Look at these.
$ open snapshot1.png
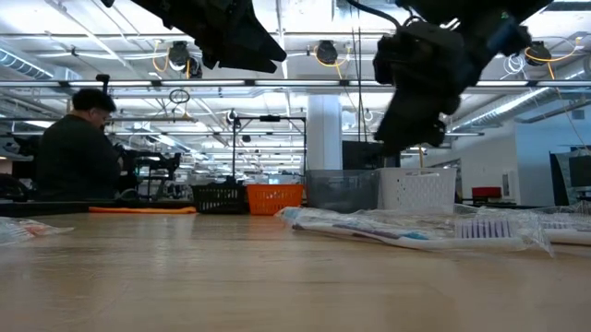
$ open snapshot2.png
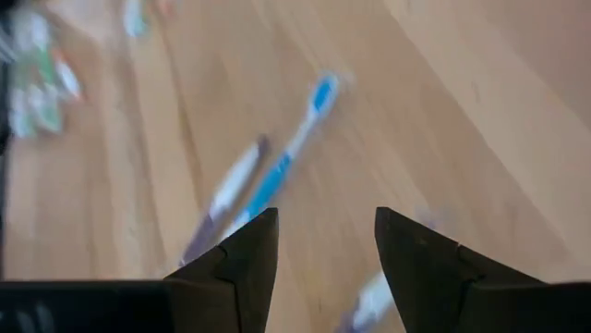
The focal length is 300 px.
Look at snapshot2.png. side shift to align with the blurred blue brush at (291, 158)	Left 1.4 centimetres
